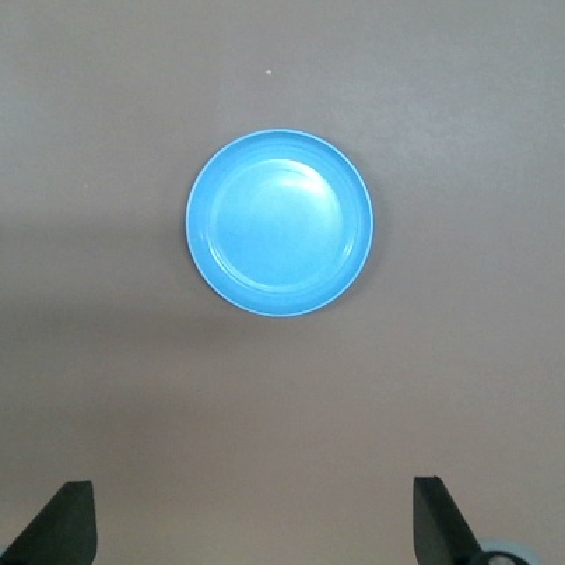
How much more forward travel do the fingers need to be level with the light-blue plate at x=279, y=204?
~42.6 cm.

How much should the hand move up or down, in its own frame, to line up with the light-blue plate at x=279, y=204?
Up by 10.2 cm.

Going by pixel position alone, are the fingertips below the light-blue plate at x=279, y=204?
Yes.

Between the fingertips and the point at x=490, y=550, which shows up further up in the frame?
The fingertips.

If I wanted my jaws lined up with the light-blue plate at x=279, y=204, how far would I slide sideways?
Right by 0.3 cm.

